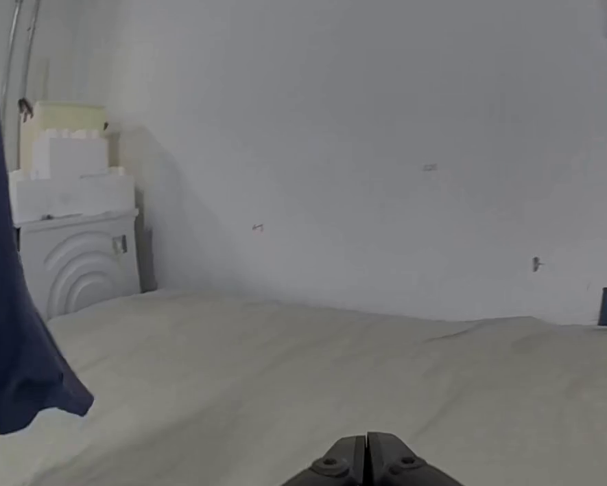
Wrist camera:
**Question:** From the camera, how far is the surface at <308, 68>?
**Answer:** Roughly 51.7 inches from the viewpoint.

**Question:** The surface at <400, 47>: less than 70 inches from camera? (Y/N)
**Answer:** Y

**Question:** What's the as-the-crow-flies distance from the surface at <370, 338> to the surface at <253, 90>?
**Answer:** That's roughly 40.0 inches.

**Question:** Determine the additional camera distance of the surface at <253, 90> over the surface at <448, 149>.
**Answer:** Around 12.6 inches deeper.

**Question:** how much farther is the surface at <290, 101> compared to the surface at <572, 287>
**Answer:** The surface at <290, 101> is 15.6 inches farther back.

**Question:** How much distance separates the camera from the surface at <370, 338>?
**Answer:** About 38.8 inches from the camera.

